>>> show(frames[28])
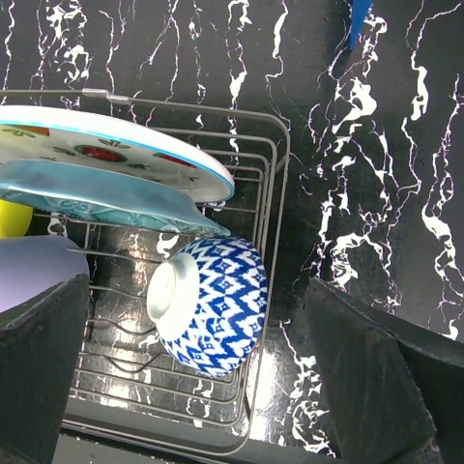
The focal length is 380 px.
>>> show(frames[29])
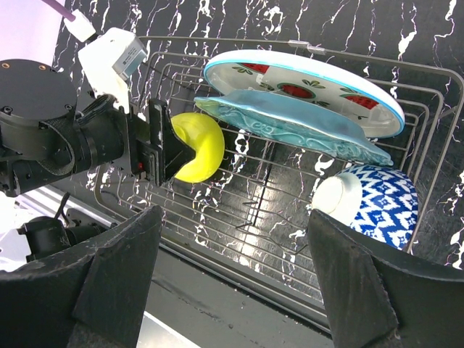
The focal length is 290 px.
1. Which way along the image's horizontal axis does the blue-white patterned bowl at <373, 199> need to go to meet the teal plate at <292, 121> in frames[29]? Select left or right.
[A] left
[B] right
A
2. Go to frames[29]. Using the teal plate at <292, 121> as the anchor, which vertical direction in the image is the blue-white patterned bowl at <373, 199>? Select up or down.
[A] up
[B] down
B
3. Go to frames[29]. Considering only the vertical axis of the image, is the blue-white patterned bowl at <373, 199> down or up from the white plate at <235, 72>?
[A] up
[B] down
B
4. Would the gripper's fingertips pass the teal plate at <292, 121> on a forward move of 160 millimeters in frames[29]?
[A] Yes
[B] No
A
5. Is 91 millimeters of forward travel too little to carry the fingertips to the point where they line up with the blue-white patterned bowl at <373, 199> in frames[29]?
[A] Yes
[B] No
B
